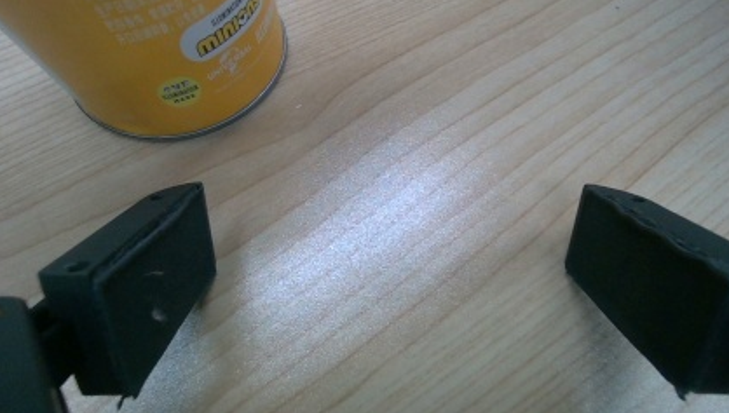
Q1. please estimate depth for the spot at (454,61)
Give it in cm. Answer in JSON.
A1. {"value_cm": 12.5}

Q2. Between the spot at (213,394) and the spot at (124,128), what's closest to the camera? Answer in JSON.
A2. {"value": "spot at (213,394)"}

Q3. What's the depth to the spot at (147,94)? Give it in cm. Answer in JSON.
A3. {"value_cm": 9.5}

